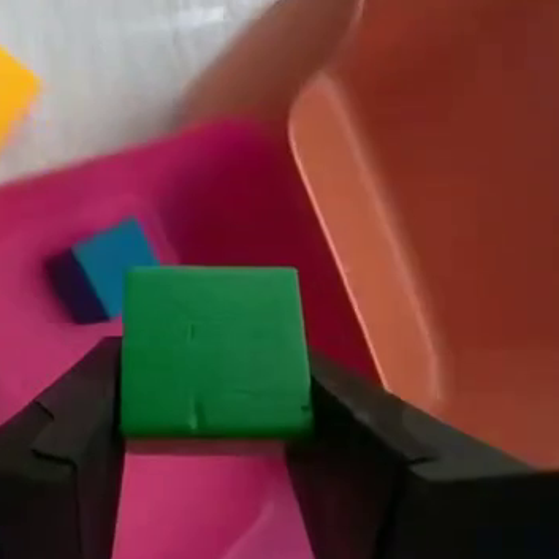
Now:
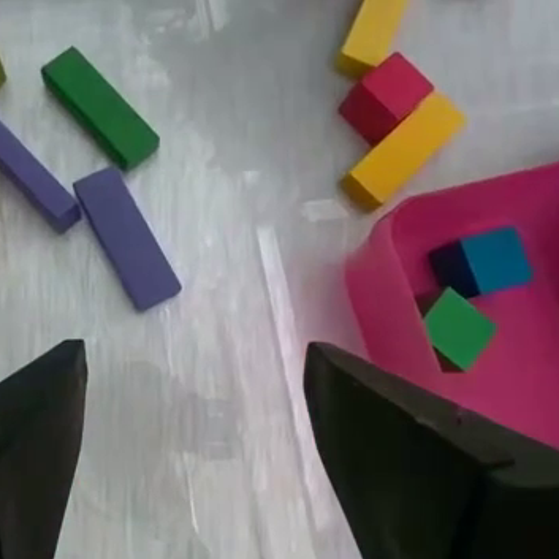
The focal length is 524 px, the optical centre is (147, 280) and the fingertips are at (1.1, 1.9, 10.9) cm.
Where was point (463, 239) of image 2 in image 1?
[76, 247]
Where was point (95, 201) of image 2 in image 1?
out of view
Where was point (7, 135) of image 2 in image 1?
out of view
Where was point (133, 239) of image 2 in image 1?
out of view
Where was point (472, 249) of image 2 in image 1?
[90, 259]
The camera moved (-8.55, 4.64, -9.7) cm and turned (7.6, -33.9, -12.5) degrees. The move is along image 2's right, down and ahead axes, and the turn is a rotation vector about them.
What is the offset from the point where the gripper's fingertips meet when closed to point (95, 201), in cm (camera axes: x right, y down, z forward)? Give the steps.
Same point in image 1: out of view, so can't triangulate
Estimated depth ≈ 27.2 cm
Right of the camera = (x - centre x) × depth / focal length = (95 - 147) × 27.2 / 524 = -2.7 cm
Down from the camera = (y - centre y) × depth / focal length = (201 - 280) × 27.2 / 524 = -4.1 cm
From the fingertips = (right, down, depth) - fingertips = (-2.7, -4.1, 27.2) - (1.1, 1.9, 10.9) = (-3.8, -6.0, 16.3) cm
Is that point where the fingertips would close? no
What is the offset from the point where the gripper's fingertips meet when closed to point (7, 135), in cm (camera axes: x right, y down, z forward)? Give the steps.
Same point in image 1: out of view, so can't triangulate
Estimated depth ≈ 27.0 cm
Right of the camera = (x - centre x) × depth / focal length = (7 - 147) × 27.0 / 524 = -7.2 cm
Down from the camera = (y - centre y) × depth / focal length = (135 - 280) × 27.0 / 524 = -7.5 cm
From the fingertips = (right, down, depth) - fingertips = (-7.2, -7.5, 27.0) - (1.1, 1.9, 10.9) = (-8.3, -9.4, 16.1) cm
Is that point where the fingertips would close? no
